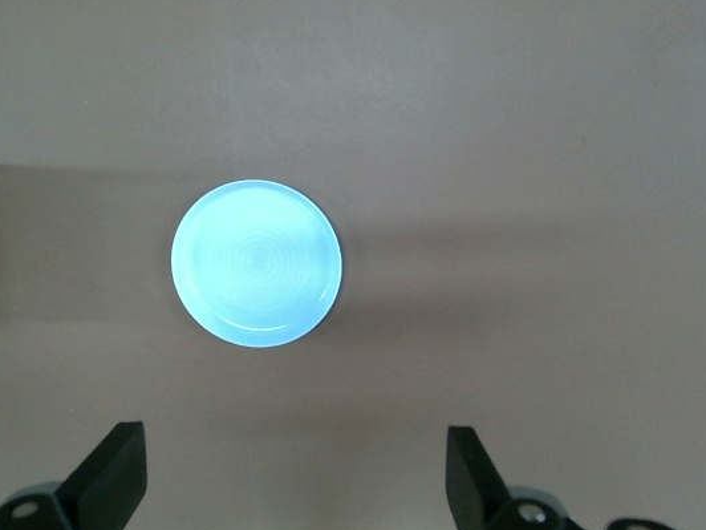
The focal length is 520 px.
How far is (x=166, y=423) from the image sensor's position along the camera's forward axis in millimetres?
615

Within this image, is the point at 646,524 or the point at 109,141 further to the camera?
the point at 109,141

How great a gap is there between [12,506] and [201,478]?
578 millimetres

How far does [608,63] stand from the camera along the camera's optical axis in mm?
523

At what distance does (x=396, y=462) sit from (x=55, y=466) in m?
0.423

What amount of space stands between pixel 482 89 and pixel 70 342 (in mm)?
543

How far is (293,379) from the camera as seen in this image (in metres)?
0.601

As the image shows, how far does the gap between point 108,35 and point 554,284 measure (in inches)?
21.57

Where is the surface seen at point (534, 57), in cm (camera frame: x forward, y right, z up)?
(52.2, 18.5, 21.1)

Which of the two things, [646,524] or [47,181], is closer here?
[646,524]

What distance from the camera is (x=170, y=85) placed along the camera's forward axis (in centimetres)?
53.0

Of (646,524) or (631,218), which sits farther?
(631,218)

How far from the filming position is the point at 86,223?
563 mm

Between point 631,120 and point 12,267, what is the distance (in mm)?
699

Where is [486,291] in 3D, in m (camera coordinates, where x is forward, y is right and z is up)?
(0.576, 0.147, -0.029)

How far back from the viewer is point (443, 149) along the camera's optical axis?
54.3cm

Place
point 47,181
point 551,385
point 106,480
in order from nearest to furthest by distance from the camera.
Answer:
1. point 106,480
2. point 47,181
3. point 551,385

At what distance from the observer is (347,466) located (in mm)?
624

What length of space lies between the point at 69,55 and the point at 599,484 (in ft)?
2.535

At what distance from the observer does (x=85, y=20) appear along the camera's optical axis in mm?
516

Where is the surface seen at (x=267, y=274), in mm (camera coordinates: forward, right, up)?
(572, -96, -10)

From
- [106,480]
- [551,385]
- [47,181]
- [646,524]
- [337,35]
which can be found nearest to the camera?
[646,524]

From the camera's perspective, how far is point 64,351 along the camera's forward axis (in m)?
0.596
